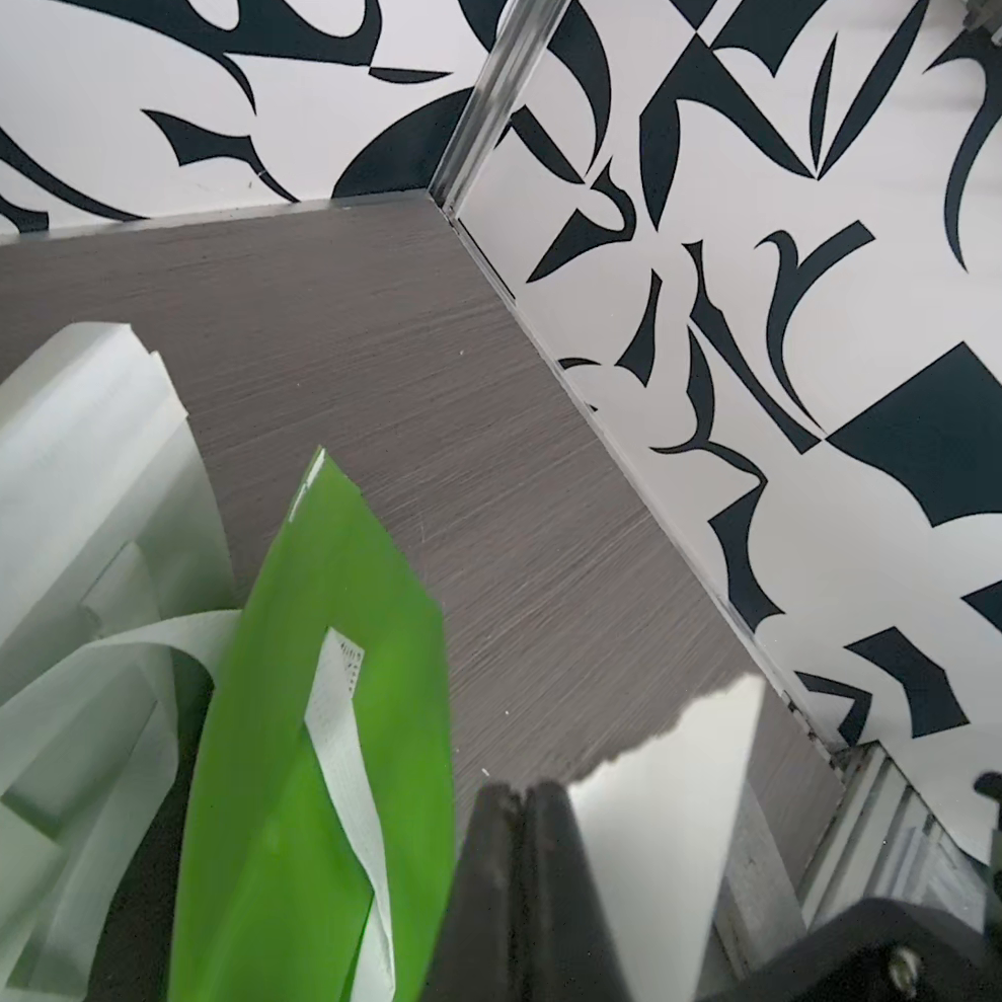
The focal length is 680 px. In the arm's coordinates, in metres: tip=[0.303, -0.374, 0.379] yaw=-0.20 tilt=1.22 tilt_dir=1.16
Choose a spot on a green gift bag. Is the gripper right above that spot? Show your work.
Green gift bag: pixel (318, 853)
Going straight down, the gripper lands at: (267, 937)
Gap right in the picture ≈ 0.016 m
Gap up in the picture ≈ 0.024 m
Picture right, in the arm's axes = (cos(yaw), sin(yaw)) = (cos(-0.20), sin(-0.20)) = (0.980, -0.199)
Picture up, in the arm's axes = (-sin(yaw), cos(yaw)) = (0.199, 0.980)
Move = gap right × picture right + gap up × picture up = 0.016 × (0.980, -0.199) + 0.024 × (0.199, 0.980) = (0.020, 0.020) m
Target = tip + move = (0.303, -0.374) + (0.020, 0.020) = (0.323, -0.354) m
Distance to move = √(0.020² + 0.020²) = 0.028 m
Lined up (within 0.02 m)? 0.028 ≥ 0.02, so no
